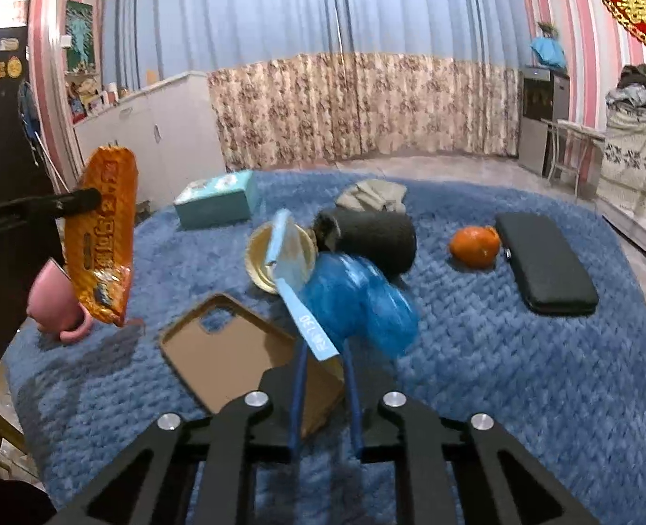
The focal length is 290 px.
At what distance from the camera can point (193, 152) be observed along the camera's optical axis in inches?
64.00

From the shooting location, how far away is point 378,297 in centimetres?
14.3

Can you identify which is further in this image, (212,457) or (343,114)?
(343,114)

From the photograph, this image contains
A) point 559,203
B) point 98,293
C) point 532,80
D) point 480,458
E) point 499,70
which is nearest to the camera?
point 480,458

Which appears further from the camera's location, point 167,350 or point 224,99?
point 224,99

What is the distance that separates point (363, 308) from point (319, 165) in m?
2.331

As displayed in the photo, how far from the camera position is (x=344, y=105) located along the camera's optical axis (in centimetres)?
208.1

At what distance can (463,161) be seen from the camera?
7.429ft

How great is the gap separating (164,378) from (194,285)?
11.3cm

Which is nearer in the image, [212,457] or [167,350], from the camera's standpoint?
[212,457]

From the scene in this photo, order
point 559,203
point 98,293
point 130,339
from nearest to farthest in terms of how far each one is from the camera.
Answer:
1. point 98,293
2. point 130,339
3. point 559,203

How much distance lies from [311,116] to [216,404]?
91.44 inches

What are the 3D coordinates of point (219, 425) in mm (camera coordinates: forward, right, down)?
(63, -27, 42)

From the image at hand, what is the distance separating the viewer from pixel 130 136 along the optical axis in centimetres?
145.2

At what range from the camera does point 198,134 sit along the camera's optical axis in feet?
5.185

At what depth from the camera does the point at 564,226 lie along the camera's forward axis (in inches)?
10.28

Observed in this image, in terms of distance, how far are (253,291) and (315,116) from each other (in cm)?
220.9

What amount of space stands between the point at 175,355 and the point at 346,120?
2.335 meters

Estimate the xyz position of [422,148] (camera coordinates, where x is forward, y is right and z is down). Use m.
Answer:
(2.375, 0.902, -1.039)

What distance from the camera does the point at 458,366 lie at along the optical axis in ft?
0.526

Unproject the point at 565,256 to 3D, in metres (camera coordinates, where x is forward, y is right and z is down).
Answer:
(0.208, 0.237, -0.008)

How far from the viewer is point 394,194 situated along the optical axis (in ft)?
1.115

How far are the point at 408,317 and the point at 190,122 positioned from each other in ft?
6.085
